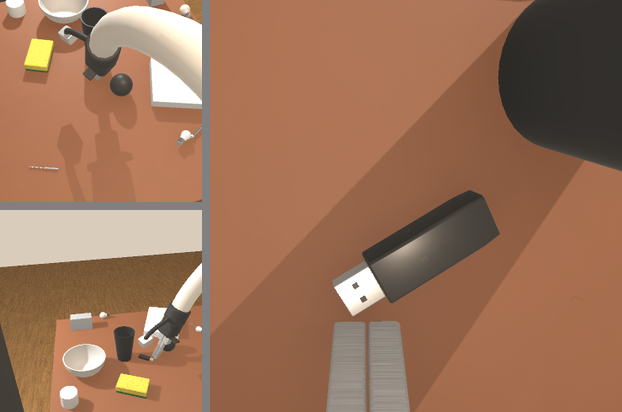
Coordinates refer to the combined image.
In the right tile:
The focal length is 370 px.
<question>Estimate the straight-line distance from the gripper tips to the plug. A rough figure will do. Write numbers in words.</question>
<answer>three centimetres</answer>
